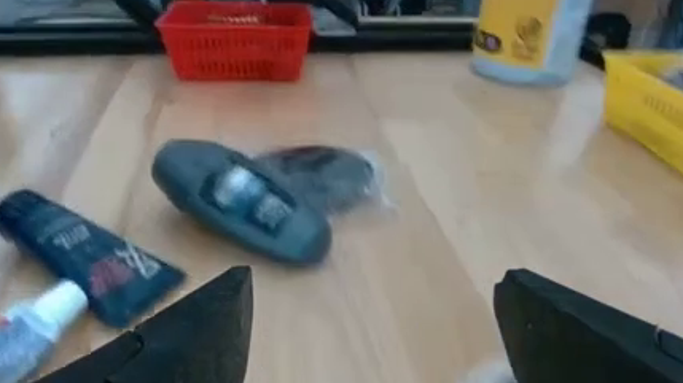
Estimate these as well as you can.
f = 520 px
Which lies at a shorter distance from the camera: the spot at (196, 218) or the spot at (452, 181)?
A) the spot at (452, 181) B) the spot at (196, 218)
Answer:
B
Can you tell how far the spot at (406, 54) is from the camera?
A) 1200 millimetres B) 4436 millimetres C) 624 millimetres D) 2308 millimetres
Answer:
C
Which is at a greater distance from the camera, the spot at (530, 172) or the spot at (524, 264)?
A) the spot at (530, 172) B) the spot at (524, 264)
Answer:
A
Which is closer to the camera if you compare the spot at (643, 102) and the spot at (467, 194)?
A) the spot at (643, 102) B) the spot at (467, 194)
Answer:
B
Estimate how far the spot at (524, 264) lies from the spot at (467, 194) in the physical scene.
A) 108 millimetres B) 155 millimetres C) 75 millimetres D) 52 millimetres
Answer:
C
